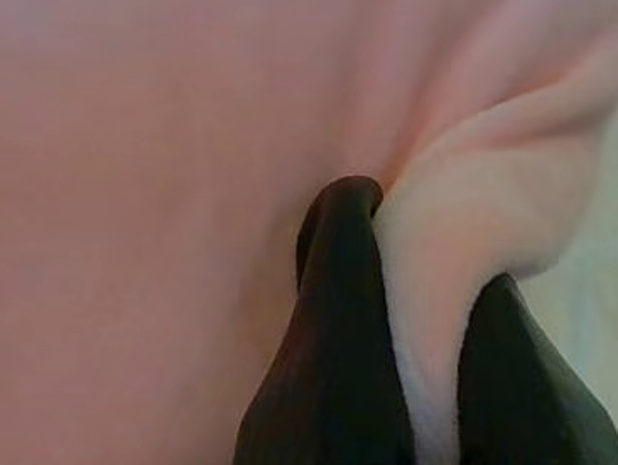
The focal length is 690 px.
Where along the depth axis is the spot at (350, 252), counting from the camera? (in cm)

7.3cm

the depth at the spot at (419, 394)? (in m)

0.063m

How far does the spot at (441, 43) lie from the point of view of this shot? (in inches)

4.4in

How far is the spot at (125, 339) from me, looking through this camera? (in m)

0.085m

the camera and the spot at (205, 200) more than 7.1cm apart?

yes

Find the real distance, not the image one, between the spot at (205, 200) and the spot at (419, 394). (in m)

0.045m

